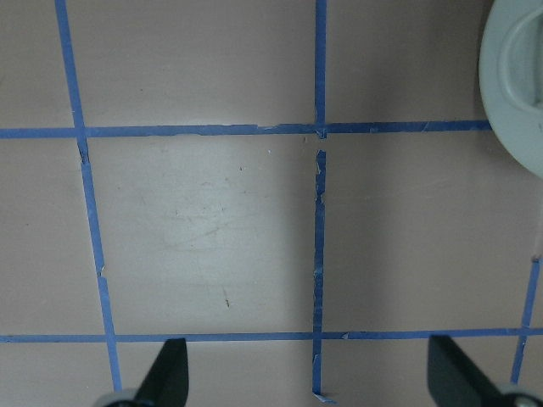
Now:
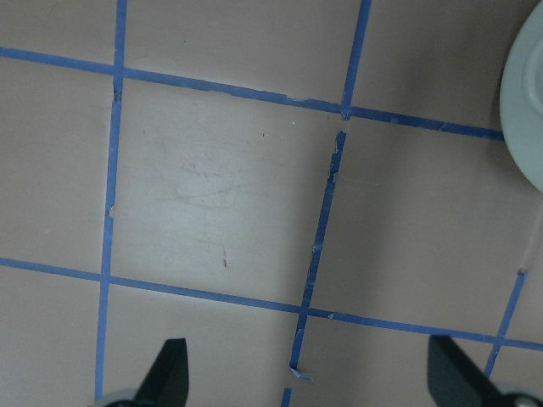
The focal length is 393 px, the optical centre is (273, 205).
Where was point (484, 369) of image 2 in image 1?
[513, 362]
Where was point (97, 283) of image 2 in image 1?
[104, 344]
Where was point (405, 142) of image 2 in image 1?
[388, 149]
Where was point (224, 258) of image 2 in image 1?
[225, 298]
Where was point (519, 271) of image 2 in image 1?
[533, 259]
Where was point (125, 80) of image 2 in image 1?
[89, 139]
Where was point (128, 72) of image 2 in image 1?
[90, 131]
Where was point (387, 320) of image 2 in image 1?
[404, 330]
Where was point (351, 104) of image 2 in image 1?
[325, 122]
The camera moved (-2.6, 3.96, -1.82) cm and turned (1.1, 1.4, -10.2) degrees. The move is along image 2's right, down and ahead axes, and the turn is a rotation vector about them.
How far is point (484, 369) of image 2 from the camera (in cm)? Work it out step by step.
Match in image 1: (513, 362)
Lens distortion: small
Without the rotation = (513, 362) rotated by (-1.1, -1.4, 10.2) degrees = (470, 408)
Disparity in y = 408 - 369 = 39 px
Pixels from centre = 408 - 205 = 203 px
Depth = (focal length * move down - pixels from centre * move ahead) / disparity = (393 * 3.96 - 203 * (-1.82)) / 39 = (1556.28 - (-369.46)) / 39 = 1925.74 / 39 = 49.4 cm
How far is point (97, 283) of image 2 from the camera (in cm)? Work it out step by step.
Match in image 1: (104, 344)
Lens distortion: small
Without the rotation = (104, 344) rotated by (-1.1, -1.4, 10.2) degrees = (68, 321)
Disparity in y = 321 - 283 = 38 px
Pixels from centre = 321 - 205 = 116 px
Depth = (focal length * move down - pixels from centre * move ahead) / disparity = (393 * 3.96 - 116 * (-1.82)) / 38 = (1556.28 - (-211.12)) / 38 = 1767.4 / 38 = 46.5 cm
